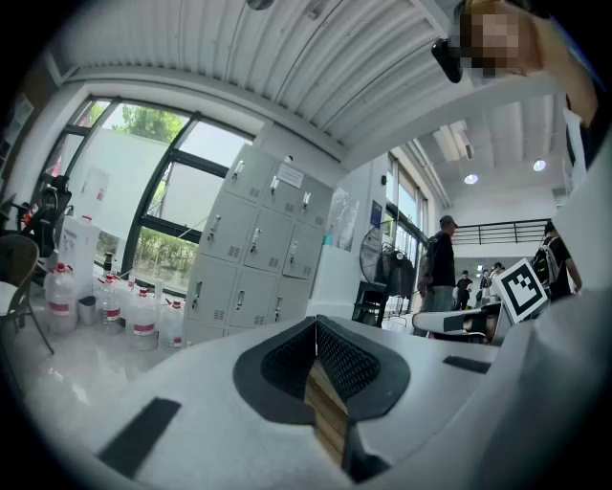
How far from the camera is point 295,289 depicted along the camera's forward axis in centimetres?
112.9

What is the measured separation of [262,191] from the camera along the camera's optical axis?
1013 mm

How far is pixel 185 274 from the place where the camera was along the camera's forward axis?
1291 millimetres

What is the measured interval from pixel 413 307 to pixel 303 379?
4991 mm

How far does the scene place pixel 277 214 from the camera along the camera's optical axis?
1.070 meters

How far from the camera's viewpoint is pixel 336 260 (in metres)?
1.268

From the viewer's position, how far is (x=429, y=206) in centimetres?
454.5

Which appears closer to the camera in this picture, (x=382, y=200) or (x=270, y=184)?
(x=270, y=184)

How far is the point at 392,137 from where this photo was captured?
1.325 meters

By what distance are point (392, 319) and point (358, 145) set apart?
3.427 metres

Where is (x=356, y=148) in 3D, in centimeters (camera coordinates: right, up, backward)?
(65.2, 137.0, -178.2)

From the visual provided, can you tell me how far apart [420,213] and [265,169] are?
5.282 meters

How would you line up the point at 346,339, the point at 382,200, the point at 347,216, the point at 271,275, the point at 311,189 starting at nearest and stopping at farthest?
the point at 346,339
the point at 271,275
the point at 311,189
the point at 347,216
the point at 382,200

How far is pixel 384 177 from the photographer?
8.291ft

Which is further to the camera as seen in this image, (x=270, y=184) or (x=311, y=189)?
(x=311, y=189)

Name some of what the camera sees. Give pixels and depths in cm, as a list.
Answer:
- lockers (251, 258): 96.8 cm

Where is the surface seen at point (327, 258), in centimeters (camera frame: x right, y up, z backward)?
(14.8, -11.8, -122.6)

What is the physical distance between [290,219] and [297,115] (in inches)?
62.70
